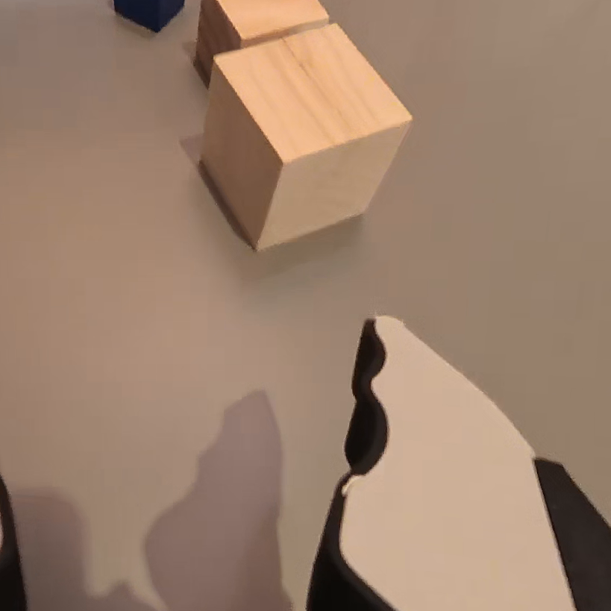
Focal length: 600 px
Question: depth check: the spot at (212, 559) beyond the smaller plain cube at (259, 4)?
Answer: Nope

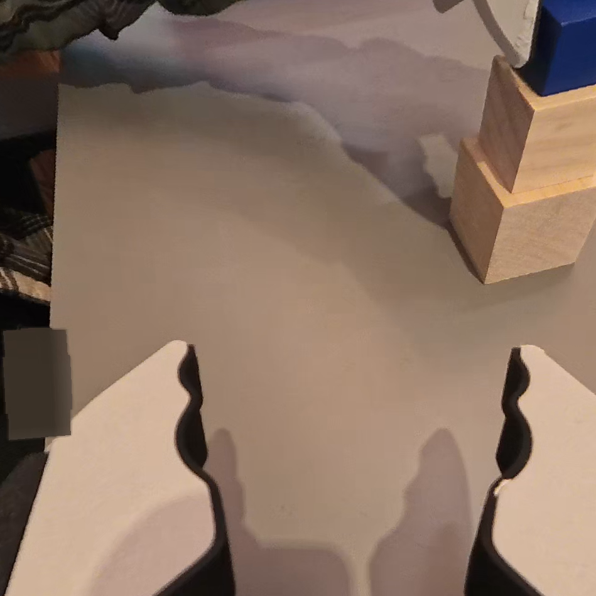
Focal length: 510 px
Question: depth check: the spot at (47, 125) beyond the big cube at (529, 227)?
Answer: Yep

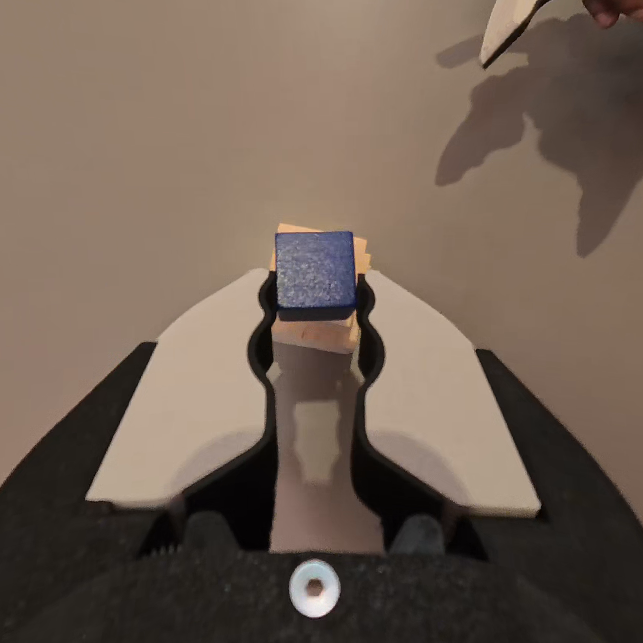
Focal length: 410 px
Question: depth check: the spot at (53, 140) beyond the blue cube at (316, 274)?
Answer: Yep

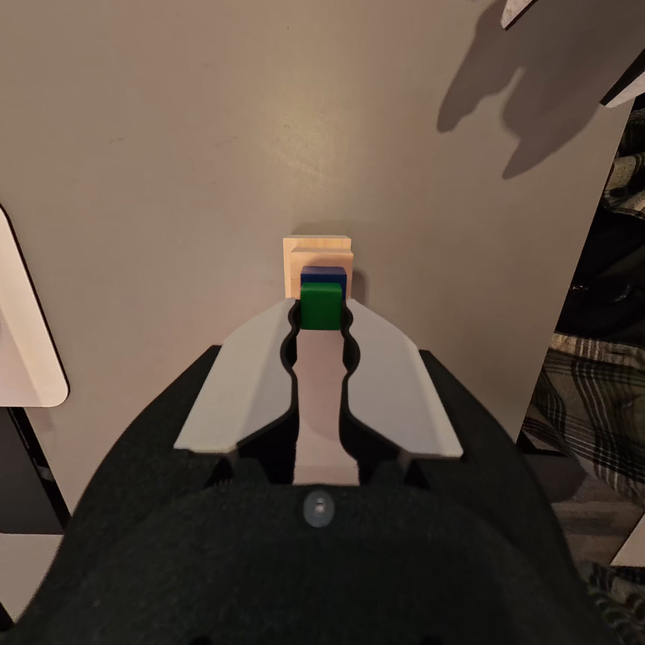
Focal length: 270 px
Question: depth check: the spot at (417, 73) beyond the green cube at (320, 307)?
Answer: Yep

